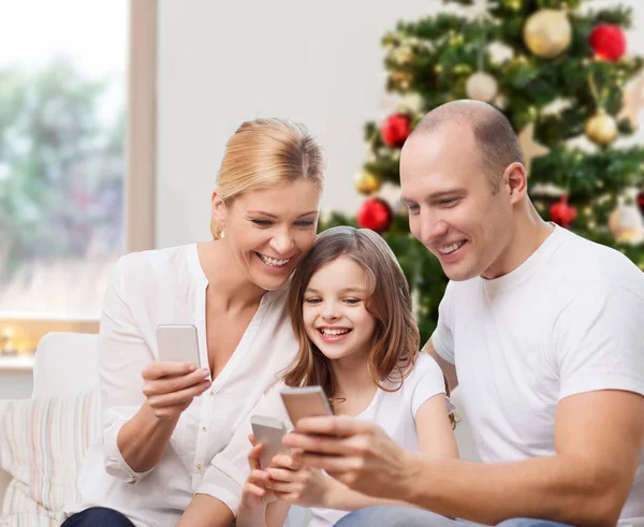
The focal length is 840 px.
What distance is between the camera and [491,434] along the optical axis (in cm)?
175

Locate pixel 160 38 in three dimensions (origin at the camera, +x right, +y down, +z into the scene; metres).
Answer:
(-0.81, -1.13, 4.22)

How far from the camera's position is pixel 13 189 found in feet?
14.1

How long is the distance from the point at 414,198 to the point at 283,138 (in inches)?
13.0

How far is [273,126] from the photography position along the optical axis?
1.86 meters

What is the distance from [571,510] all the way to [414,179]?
26.6 inches

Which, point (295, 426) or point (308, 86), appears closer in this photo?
point (295, 426)

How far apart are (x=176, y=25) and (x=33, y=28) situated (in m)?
0.73

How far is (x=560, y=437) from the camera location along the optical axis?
1.44 metres

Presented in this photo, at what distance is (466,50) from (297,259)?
64.6 inches

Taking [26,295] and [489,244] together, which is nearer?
[489,244]

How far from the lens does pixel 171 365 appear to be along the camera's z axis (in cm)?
161

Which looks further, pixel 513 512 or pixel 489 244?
pixel 489 244

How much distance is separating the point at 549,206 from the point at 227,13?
2013 millimetres

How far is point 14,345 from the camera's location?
4.14 metres

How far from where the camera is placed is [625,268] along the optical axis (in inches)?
63.1

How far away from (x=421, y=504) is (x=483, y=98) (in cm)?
209

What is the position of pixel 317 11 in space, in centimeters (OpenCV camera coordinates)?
(-2, -129, 428)

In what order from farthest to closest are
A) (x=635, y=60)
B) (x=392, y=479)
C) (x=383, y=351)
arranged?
(x=635, y=60) > (x=383, y=351) > (x=392, y=479)

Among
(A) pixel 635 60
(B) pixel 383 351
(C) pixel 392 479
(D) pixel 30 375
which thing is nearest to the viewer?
(C) pixel 392 479

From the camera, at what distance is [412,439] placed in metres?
1.88

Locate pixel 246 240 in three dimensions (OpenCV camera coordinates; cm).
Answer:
(-16, -5, 180)

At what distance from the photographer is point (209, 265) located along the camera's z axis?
1981 mm
